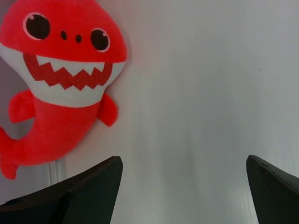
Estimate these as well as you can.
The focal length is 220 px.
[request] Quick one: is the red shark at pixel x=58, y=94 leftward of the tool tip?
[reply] yes
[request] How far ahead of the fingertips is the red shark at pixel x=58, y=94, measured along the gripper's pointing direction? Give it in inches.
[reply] About 3.6 inches.
